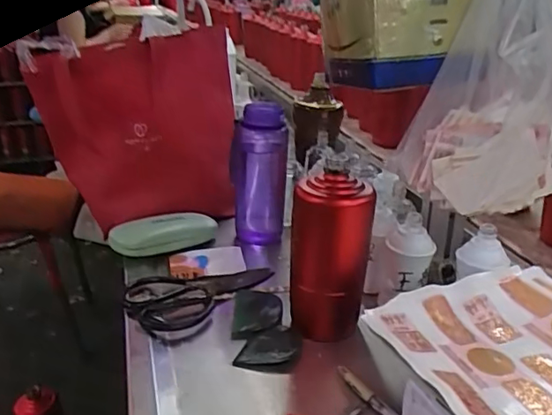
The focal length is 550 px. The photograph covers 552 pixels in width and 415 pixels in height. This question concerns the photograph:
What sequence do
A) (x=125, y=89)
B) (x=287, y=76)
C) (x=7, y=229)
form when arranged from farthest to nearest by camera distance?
(x=287, y=76)
(x=7, y=229)
(x=125, y=89)

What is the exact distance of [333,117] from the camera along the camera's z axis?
969mm

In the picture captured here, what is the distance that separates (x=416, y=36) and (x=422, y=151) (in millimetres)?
117

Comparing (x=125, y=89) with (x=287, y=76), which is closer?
(x=125, y=89)

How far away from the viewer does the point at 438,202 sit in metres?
0.602

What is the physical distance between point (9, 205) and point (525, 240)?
1.207m

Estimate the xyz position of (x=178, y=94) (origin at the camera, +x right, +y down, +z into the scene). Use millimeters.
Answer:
(-138, -159, 780)

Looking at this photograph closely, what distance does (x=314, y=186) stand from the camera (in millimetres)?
553

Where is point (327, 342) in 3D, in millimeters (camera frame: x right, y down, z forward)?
(56, 147, 603)

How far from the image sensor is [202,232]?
2.558 ft

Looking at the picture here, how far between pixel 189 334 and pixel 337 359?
6.24 inches

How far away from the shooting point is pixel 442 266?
2.258ft

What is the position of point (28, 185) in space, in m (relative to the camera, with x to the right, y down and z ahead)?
(-0.663, -0.058, 1.480)

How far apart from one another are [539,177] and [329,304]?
256 millimetres

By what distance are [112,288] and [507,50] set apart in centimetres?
160.5

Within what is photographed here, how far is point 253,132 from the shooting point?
28.98 inches

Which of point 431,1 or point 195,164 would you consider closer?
point 431,1

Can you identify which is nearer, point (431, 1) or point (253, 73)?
point (431, 1)

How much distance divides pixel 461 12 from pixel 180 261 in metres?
0.442

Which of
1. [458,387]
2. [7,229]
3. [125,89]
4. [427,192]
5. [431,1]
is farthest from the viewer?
[7,229]

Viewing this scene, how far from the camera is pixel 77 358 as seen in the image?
4.859ft

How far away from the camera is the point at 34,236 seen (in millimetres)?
1351

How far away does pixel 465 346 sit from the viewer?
0.514m
